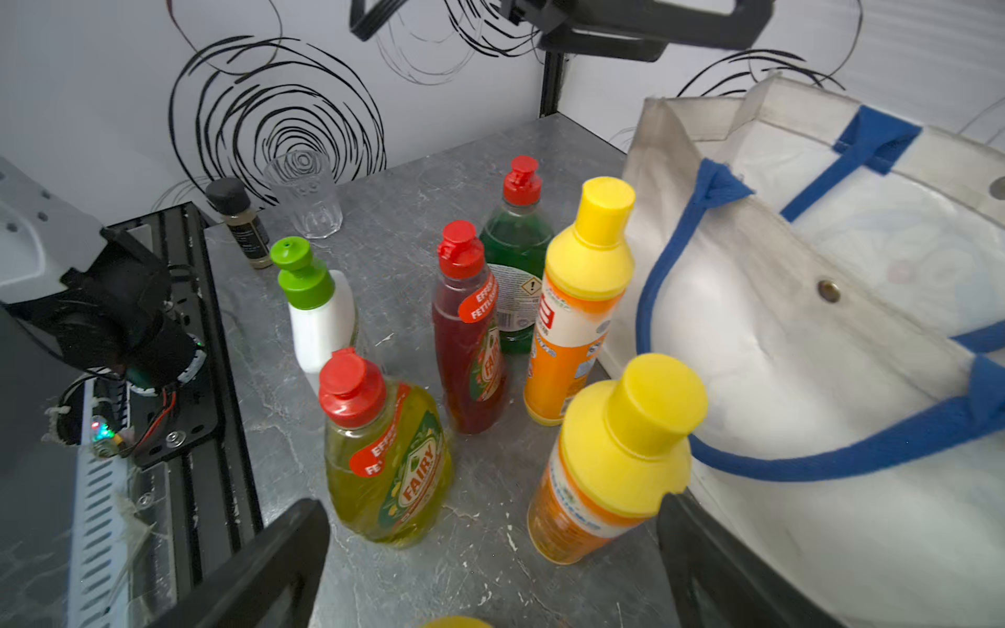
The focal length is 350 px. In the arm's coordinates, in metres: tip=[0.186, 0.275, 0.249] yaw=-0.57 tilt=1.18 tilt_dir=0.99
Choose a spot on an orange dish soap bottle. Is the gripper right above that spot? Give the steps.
Orange dish soap bottle: pixel (619, 461)
Where the gripper would land: (488, 597)
Offset right in the image ≈ 0.048 m
Offset up in the image ≈ 0.024 m
Image right, in the arm's axes = (cos(yaw), sin(yaw)) = (cos(-0.57), sin(-0.57)) = (0.842, -0.540)
Image up, in the arm's axes = (-sin(yaw), cos(yaw)) = (0.540, 0.842)
Move = offset right × image right + offset up × image up = 0.048 × (0.842, -0.540) + 0.024 × (0.540, 0.842) = (0.053, -0.006) m
Goal = tip + move = (0.186, 0.275) + (0.053, -0.006) = (0.239, 0.269) m
Distance to move = √(0.053² + (-0.006)²) = 0.053 m
Lined up (within 0.02 m)? 0.053 ≥ 0.02, so no
